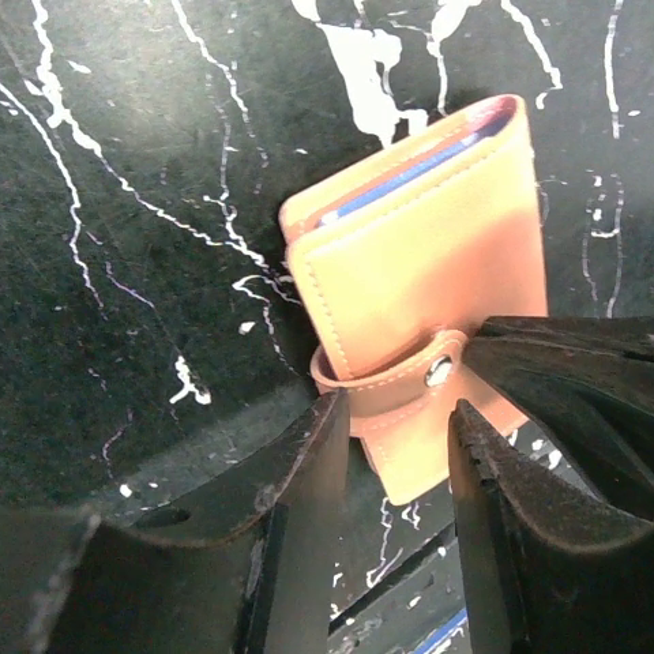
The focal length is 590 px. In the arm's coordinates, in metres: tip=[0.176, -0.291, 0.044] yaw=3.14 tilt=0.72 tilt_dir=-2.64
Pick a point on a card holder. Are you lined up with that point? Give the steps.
Card holder: at (416, 262)
Going straight down, the gripper lands at: (383, 393)
Gap right in the image ≈ 0.012 m
Gap up in the image ≈ 0.032 m
Image right, in the arm's axes = (cos(yaw), sin(yaw)) = (cos(3.14), sin(3.14)) = (-1.000, 0.002)
Image up, in the arm's axes = (-sin(yaw), cos(yaw)) = (-0.002, -1.000)
Move = gap right × image right + gap up × image up = 0.012 × (-1.000, 0.002) + 0.032 × (-0.002, -1.000) = (-0.012, -0.032) m
New position = tip + move = (0.176, -0.291) + (-0.012, -0.032) = (0.164, -0.323) m
Length of the move = √((-0.012)² + (-0.032)²) = 0.034 m
Lined up (within 0.02 m)? 0.034 ≥ 0.02, so no
